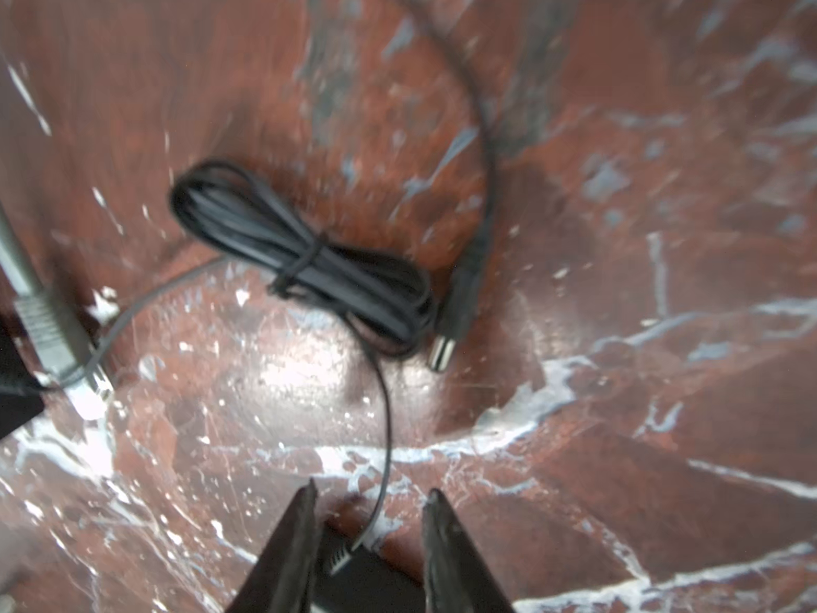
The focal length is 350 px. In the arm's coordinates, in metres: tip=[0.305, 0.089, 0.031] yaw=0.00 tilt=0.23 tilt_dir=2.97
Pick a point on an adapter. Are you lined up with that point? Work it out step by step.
Adapter: at (364, 577)
Where the gripper would land: (377, 438)
Gap right in the image ≈ 0.006 m (measured parallel to the ground, though from here the point appears left of the landing spot)
Gap up in the image ≈ 0.016 m (measured parallel to the ground, though from here the point appears below the landing spot)
Image right, in the arm's axes = (cos(yaw), sin(yaw)) = (cos(0.00), sin(0.00)) = (1.000, 0.000)
Image up, in the arm's axes = (-sin(yaw), cos(yaw)) = (0.000, 1.000)
Move = gap right × image right + gap up × image up = 0.006 × (1.000, 0.000) + 0.016 × (0.000, 1.000) = (0.006, 0.016) m
Target = tip + move = (0.305, 0.089) + (0.006, 0.016) = (0.311, 0.105) m
Distance to move = √(0.006² + 0.016²) = 0.017 m
Lined up (within 0.02 m)? 0.017 < 0.02, so yes
